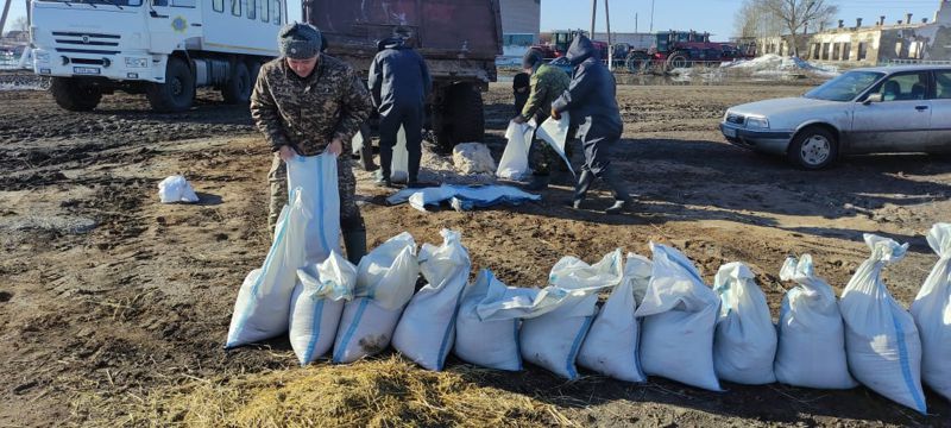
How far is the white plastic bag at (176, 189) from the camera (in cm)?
621.5
